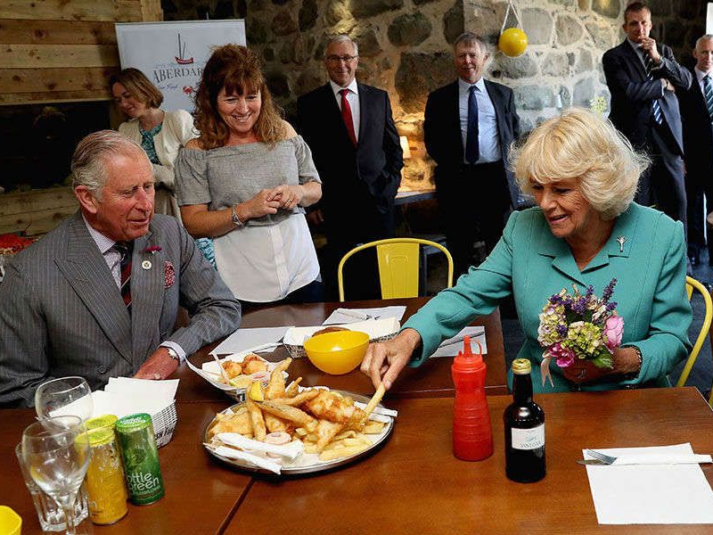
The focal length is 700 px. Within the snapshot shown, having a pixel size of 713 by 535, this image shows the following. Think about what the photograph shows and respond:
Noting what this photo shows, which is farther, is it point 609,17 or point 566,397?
point 609,17

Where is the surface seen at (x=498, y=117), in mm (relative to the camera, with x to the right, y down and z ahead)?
(990, -1046, 4881)

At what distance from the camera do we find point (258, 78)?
264 centimetres

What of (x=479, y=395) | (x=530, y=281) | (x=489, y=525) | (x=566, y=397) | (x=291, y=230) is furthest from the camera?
(x=291, y=230)

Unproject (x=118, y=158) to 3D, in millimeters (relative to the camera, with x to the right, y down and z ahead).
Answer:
(-662, -304, 1950)

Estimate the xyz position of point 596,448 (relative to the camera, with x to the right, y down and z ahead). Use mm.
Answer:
(432, 325, 1261)

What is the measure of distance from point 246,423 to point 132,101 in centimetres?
330

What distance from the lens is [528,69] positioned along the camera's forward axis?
5504mm

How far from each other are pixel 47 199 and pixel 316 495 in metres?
5.17

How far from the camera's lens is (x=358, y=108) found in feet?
15.4

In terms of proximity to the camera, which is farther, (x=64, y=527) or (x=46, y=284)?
(x=46, y=284)

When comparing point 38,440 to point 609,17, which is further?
point 609,17

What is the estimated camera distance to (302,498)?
1169mm

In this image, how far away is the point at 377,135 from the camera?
4.69 metres

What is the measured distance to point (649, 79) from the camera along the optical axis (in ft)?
17.2

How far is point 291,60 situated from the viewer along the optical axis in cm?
596

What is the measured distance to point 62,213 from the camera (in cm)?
565

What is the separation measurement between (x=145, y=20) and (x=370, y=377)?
177 inches

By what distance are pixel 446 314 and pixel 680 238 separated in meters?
0.61

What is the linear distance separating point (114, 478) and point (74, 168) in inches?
44.8

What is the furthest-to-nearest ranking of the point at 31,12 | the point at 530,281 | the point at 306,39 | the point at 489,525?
the point at 306,39, the point at 31,12, the point at 530,281, the point at 489,525

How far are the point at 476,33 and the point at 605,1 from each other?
1731 millimetres

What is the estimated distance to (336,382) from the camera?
1.71m
